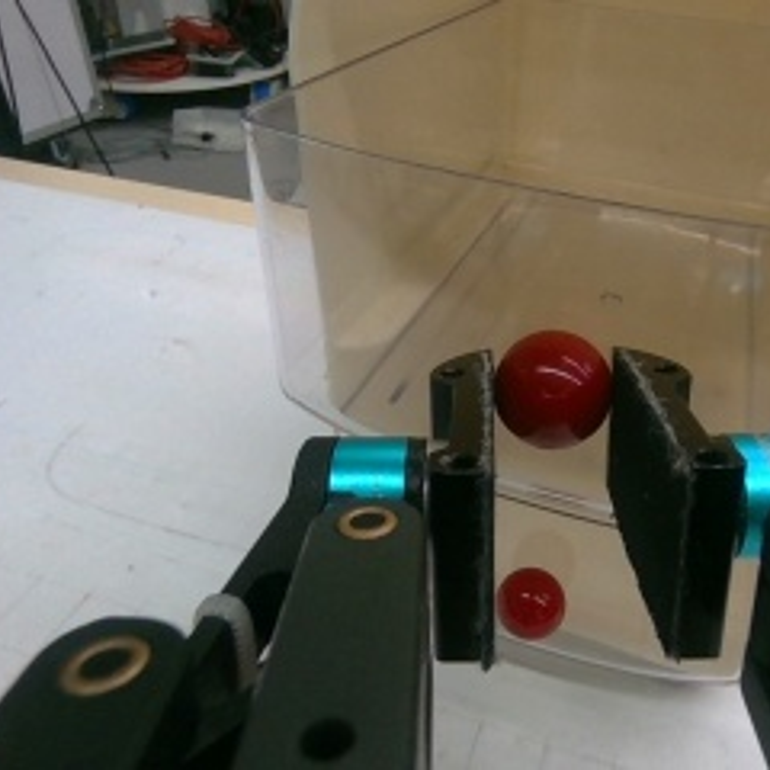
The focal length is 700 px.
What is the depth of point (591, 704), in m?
0.206
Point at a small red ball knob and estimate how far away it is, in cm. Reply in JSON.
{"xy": [553, 380], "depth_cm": 11.6}
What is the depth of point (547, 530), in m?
0.166
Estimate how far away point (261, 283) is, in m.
0.393
